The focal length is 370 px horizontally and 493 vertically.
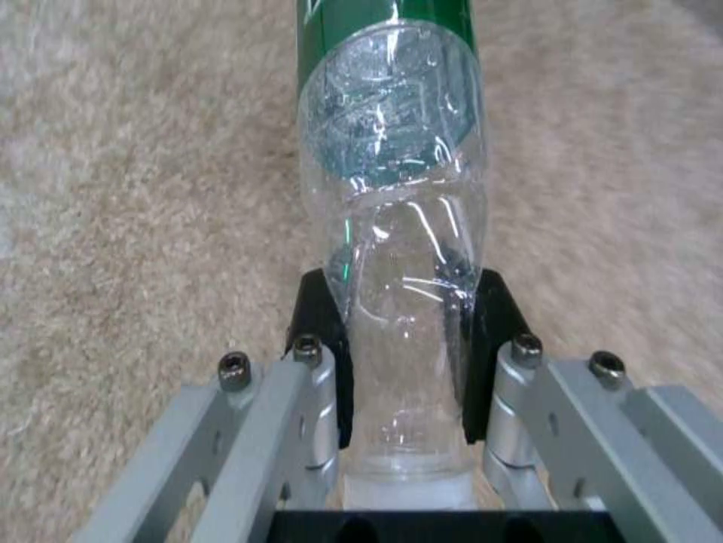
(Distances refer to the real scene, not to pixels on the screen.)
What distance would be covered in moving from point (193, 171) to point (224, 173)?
1.4 centimetres

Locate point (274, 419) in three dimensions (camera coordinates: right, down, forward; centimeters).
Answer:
(-1.6, 2.1, 6.8)

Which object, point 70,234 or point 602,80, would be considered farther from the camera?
point 602,80

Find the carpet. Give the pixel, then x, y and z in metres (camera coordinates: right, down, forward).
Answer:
[135,188], at (-0.107, -0.029, 0.173)

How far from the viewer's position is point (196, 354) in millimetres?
153

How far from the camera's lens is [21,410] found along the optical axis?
0.444ft

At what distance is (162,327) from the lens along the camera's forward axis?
0.154 meters

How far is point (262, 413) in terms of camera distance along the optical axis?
0.229 ft

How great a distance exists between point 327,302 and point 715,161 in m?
0.294

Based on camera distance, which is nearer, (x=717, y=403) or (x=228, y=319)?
(x=228, y=319)

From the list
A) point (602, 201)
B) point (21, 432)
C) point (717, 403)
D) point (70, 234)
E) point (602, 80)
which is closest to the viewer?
point (21, 432)

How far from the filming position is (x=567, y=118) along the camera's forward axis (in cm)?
24.0

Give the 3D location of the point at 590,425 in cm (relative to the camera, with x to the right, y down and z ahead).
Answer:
(4.0, 2.0, 6.3)

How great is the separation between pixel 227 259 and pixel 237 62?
0.097 m

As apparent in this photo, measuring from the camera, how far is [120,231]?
0.541ft

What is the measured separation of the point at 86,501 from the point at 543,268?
217 mm

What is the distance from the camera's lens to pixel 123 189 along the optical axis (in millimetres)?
172

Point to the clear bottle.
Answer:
(398, 263)

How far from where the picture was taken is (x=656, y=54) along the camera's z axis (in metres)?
0.279
